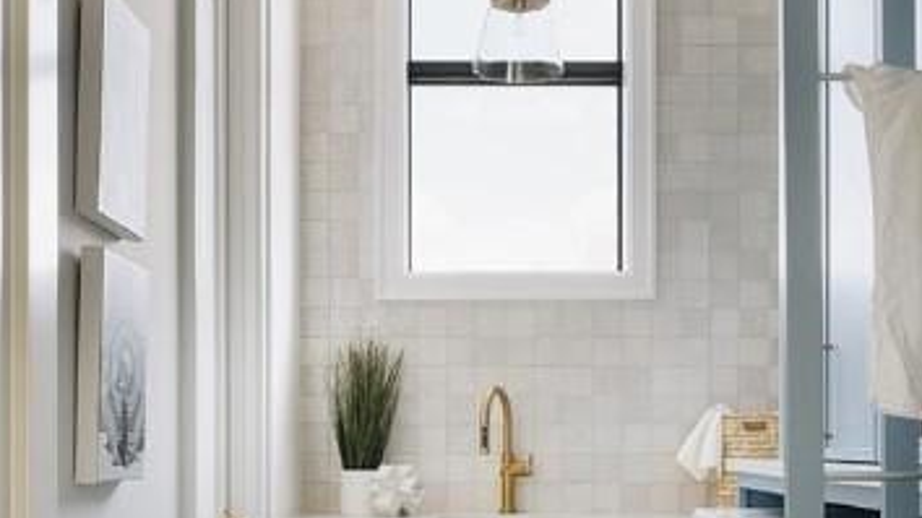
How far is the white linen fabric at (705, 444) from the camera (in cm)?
472.7
